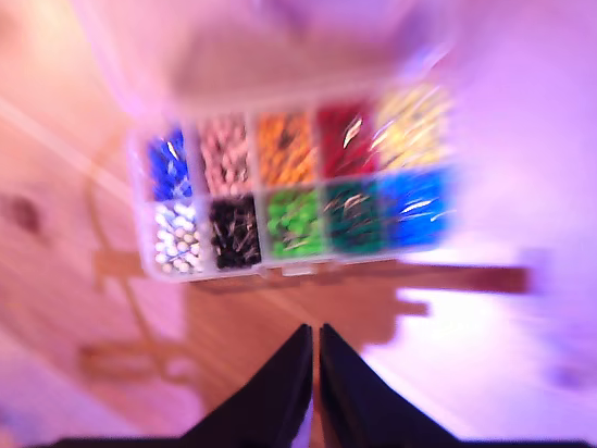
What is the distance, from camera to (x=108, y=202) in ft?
0.725

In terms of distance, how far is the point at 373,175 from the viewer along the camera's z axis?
7.44 inches

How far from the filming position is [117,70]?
213 mm

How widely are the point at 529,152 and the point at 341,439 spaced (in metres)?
0.143

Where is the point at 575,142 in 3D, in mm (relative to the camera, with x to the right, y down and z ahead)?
(105, -31, 186)

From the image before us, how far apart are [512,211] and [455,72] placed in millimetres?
59

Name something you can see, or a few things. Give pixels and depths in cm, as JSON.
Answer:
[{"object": "open box", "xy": [295, 190], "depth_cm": 19.5}]

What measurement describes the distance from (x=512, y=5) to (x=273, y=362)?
0.159 metres

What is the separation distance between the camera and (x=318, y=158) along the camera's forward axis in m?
0.192

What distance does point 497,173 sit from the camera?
0.192 m

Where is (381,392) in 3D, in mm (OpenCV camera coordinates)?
(16, 32, 93)

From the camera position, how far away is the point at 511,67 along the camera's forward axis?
0.186m

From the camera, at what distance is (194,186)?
7.94 inches

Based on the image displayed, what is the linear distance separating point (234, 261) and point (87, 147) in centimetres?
8.4

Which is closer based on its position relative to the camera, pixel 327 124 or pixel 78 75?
pixel 327 124

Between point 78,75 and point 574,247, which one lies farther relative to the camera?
point 78,75

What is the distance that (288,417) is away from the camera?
0.285 ft
